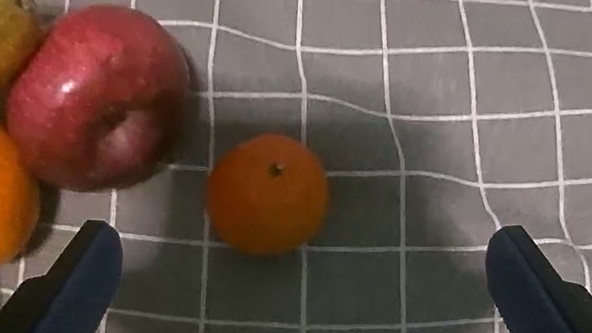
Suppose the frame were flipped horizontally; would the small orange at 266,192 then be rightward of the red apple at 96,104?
no
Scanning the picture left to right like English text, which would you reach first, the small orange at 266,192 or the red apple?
the red apple
